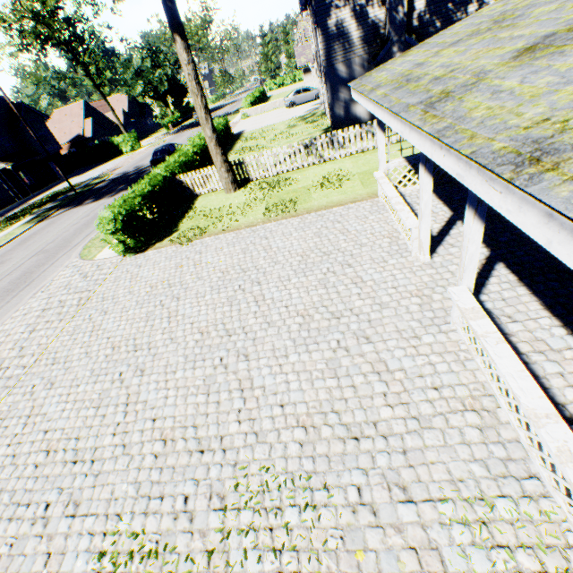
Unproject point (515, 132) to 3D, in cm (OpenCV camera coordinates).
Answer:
(193, -129, 241)

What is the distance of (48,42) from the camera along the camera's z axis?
3169 cm

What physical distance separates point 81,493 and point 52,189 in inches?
1603

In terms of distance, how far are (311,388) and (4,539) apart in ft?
17.4

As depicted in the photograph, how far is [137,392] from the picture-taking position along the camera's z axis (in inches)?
238

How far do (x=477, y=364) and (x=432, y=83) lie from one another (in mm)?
4536

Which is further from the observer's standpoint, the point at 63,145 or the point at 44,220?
the point at 63,145

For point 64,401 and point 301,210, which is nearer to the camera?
point 64,401

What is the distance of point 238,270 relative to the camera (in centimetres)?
874

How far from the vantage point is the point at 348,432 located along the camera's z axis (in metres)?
4.32

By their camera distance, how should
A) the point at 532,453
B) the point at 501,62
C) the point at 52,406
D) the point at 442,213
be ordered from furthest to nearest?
the point at 442,213, the point at 52,406, the point at 501,62, the point at 532,453

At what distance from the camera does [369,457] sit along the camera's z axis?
4008mm

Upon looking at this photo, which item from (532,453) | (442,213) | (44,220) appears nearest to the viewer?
(532,453)

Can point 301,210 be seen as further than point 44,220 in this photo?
No

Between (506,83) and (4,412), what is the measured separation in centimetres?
1098

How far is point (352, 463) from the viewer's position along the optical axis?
4004 millimetres

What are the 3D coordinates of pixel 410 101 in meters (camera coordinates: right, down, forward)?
(1.91, -2.85, 4.41)

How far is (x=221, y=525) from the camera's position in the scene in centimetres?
384

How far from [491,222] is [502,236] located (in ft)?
2.33

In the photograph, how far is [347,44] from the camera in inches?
653

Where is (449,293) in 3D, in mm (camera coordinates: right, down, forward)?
(2669, 110, 4680)

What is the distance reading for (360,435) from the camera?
4254 millimetres

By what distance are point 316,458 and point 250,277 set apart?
520 cm
